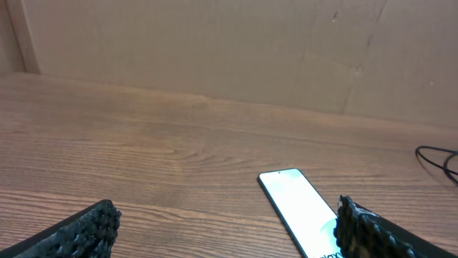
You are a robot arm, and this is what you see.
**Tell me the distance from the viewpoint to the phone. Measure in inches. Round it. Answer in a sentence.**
The camera is separated from the phone by 12 inches.

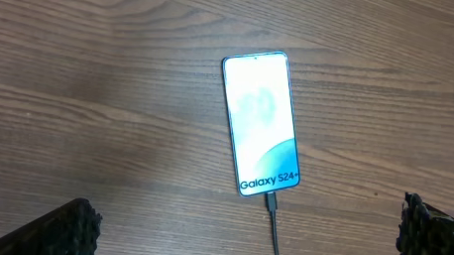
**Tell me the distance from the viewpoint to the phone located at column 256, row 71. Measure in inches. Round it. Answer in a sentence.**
The camera is separated from the phone by 14 inches.

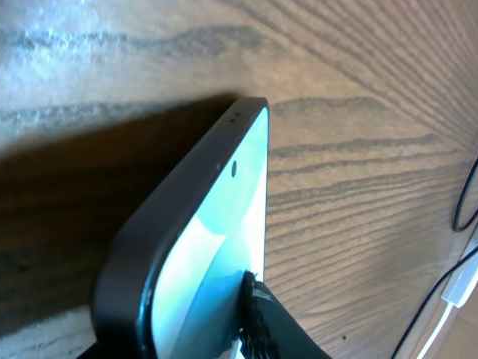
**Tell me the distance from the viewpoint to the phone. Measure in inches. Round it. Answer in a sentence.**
The camera is separated from the phone by 2 inches.

